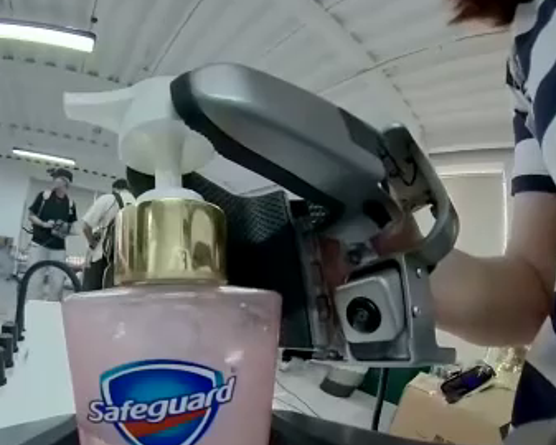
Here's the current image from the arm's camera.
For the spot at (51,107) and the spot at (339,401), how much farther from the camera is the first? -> 1.7 feet
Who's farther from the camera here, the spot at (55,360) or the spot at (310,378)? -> The spot at (310,378)
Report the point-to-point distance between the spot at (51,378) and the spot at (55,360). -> 0.4 feet
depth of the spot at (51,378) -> 1.1 feet
